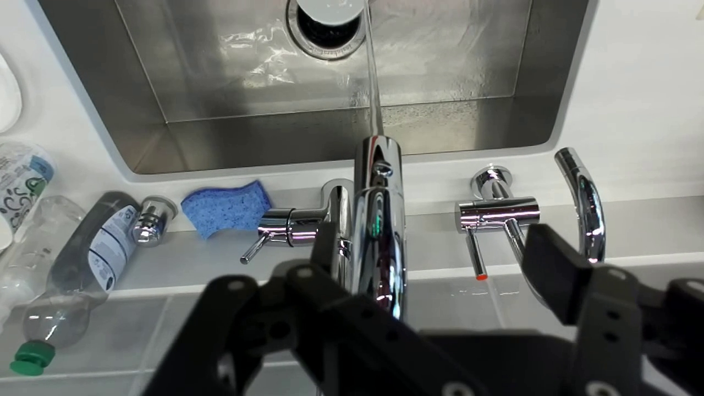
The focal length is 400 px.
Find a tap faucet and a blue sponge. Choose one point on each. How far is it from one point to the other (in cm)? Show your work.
Tap faucet: at (377, 265), depth ≈ 18.8 cm
Blue sponge: at (218, 208), depth ≈ 54.0 cm
Gap in the image plane ≈ 19.4 cm
Depth gap = 54.0 − 18.8 = 35.2 cm
Total distance = √(gap in the image plane² + depth gap²) = √(19.4² + 35.2²) = 40.2 cm
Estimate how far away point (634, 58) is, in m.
0.445
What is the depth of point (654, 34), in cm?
42.9
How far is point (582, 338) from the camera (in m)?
0.084
